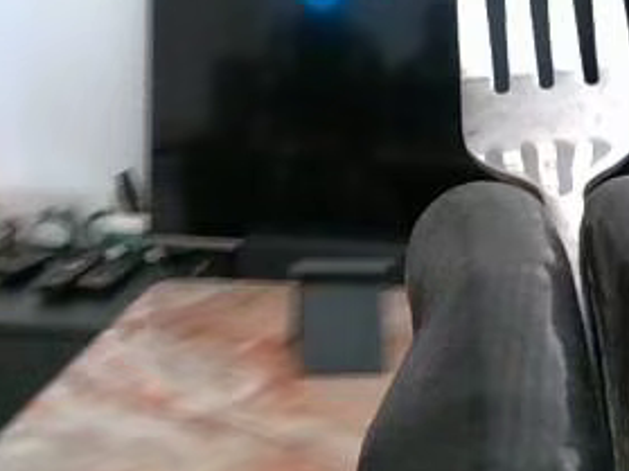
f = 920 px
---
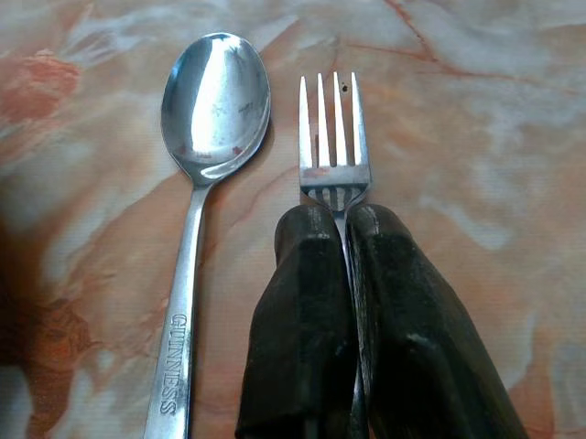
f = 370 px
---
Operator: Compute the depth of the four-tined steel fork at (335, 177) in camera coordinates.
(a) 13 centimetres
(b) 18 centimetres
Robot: a
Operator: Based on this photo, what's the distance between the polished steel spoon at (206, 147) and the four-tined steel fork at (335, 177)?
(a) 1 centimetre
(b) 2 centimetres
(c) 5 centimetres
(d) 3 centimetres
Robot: c
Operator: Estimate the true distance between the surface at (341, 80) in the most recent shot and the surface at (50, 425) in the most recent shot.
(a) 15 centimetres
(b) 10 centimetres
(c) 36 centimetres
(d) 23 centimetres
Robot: a
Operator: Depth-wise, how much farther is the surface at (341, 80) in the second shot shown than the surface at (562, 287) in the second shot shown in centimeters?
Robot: 4 centimetres.
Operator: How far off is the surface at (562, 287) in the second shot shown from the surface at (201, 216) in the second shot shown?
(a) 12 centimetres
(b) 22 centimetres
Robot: a
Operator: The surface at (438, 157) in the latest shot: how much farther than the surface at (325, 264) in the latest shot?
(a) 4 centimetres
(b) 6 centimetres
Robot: b
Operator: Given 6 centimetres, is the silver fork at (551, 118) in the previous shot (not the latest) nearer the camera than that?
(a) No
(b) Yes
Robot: a
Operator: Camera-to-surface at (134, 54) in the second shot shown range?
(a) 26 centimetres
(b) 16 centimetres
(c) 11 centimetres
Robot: b
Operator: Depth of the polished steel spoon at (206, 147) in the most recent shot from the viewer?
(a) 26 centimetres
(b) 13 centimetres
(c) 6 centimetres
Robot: b
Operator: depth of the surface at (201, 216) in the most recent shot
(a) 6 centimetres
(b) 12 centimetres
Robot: b
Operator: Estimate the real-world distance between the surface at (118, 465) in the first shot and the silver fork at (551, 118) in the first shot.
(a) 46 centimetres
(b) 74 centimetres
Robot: a
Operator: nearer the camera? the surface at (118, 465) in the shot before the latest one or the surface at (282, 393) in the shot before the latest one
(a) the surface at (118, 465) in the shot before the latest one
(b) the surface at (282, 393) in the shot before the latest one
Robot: a
